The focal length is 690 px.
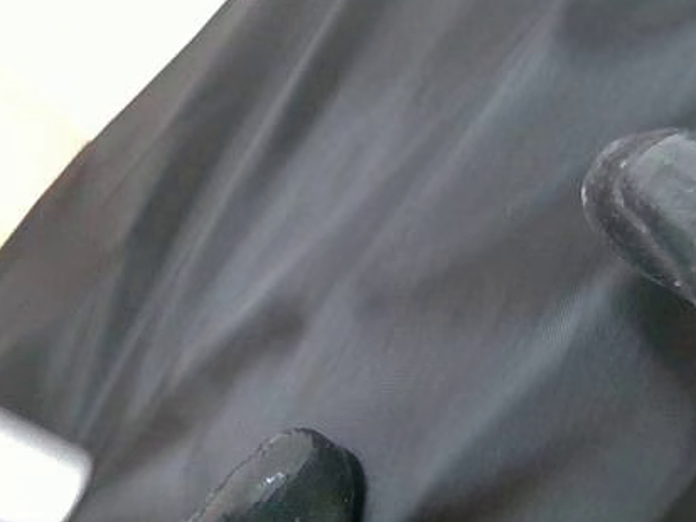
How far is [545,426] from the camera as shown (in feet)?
0.320

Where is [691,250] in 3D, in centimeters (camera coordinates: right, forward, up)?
(3.5, 6.8, 0.1)

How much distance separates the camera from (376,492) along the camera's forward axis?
10.2 cm

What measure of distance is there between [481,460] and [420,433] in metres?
0.011

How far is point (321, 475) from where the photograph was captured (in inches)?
3.66

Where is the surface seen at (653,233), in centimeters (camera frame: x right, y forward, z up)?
(3.4, 7.4, 0.3)

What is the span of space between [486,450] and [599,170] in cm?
4.3

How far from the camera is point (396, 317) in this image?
0.119 m

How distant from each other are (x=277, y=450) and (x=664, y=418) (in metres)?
0.057

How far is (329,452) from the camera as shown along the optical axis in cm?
9.5

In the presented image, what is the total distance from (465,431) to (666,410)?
0.030 m

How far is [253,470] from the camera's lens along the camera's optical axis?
0.302 feet

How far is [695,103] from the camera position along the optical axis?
0.365 ft

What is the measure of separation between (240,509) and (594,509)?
0.051 meters

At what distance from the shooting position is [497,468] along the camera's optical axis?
97 mm

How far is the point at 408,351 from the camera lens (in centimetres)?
11.4

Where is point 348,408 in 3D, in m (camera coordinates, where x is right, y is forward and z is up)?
(0.000, 0.115, -0.025)
